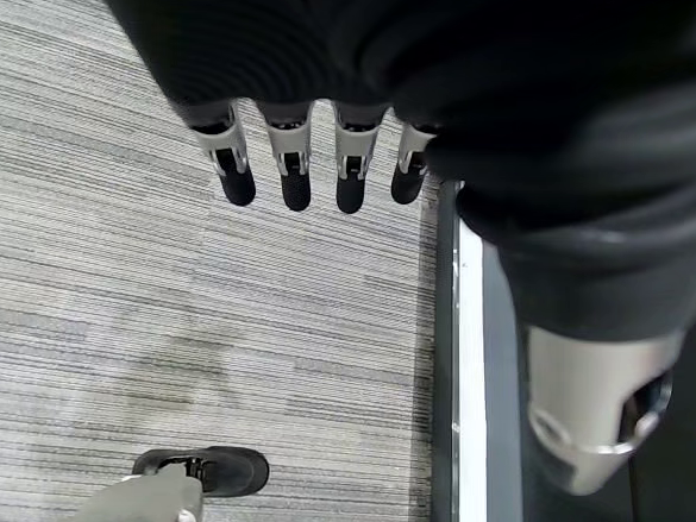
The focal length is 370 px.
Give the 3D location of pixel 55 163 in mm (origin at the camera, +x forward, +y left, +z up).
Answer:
(597, 459, 152)

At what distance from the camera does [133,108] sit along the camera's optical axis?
670mm

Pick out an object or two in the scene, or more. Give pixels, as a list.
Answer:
- floor (140, 280)

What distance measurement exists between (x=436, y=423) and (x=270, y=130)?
628mm

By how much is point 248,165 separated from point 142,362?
0.505 metres

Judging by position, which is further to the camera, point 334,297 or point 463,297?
point 334,297

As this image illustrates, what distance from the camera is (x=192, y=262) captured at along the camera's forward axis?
61.8cm

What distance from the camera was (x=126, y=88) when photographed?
67.8 cm

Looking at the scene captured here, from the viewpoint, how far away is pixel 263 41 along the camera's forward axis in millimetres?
65

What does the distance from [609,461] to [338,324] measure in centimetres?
61.6

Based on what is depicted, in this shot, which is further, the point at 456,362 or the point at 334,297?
the point at 334,297

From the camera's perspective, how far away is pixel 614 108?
4.3cm

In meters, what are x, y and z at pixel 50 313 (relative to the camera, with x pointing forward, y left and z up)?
(0.528, 0.425, -0.076)

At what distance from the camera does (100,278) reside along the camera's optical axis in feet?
1.852

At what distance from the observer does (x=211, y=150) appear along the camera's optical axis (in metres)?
0.144

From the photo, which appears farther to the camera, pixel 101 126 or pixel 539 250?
pixel 101 126

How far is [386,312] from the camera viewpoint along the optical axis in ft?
2.346

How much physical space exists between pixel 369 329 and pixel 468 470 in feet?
0.916
